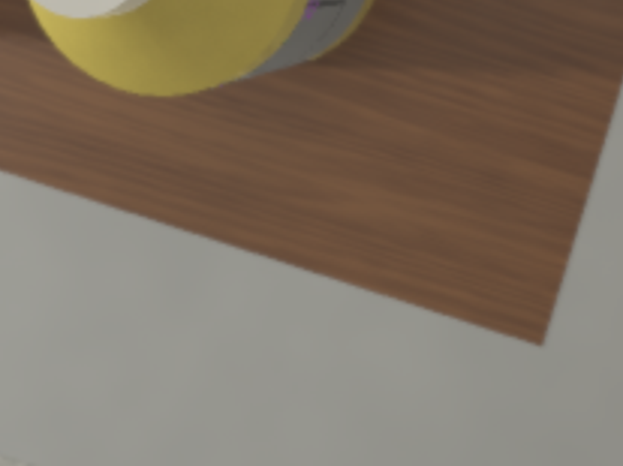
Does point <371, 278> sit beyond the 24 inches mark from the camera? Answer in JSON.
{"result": false}
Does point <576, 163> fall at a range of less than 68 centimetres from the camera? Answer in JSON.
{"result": true}
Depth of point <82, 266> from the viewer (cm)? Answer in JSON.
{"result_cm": 41.6}
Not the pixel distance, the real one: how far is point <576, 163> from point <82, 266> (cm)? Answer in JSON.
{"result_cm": 16.4}
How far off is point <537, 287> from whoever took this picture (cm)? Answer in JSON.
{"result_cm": 38.1}
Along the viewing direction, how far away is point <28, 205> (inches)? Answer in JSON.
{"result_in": 16.4}
